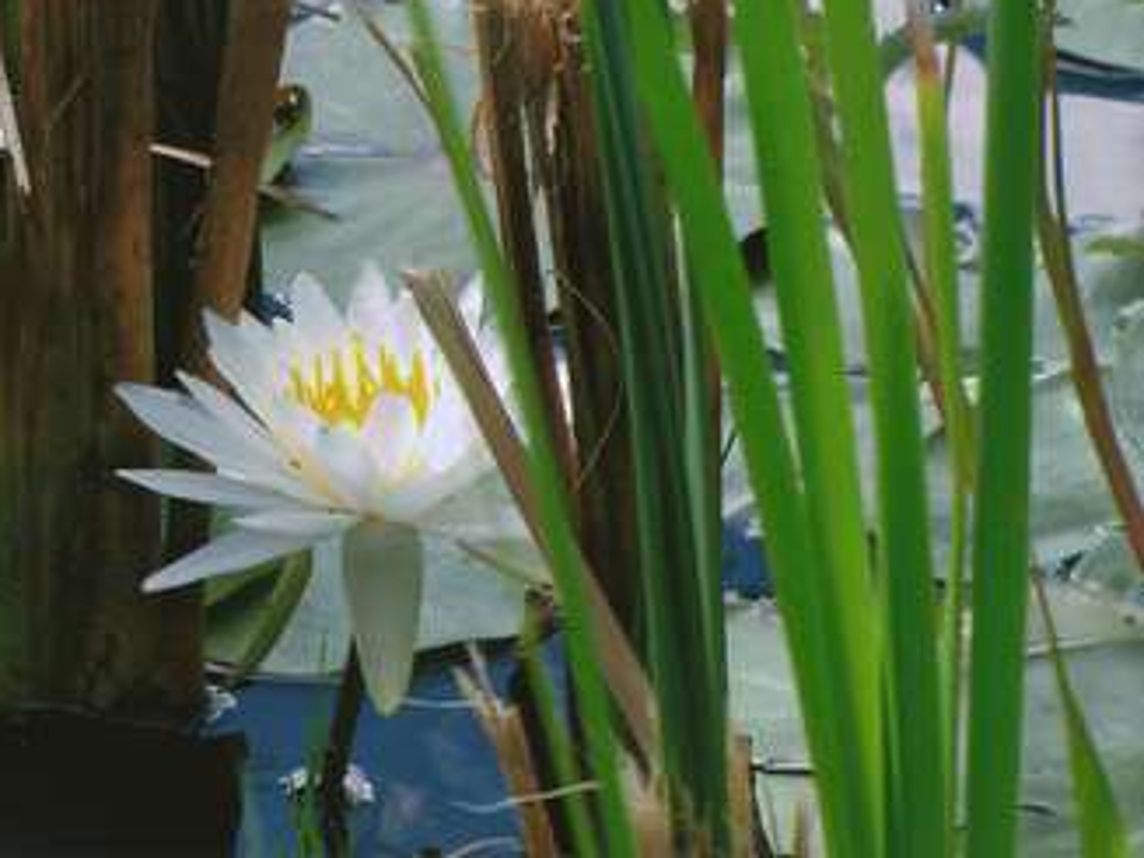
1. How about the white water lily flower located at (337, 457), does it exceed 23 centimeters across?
No.
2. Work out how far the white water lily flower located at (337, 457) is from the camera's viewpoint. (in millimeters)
1183 millimeters.
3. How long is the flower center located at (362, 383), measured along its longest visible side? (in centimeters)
4.2 centimeters.
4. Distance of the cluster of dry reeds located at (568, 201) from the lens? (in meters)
1.235 meters.
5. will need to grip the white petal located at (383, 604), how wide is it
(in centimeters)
2.1 centimeters.
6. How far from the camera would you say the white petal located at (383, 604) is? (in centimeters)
120.1 centimeters.
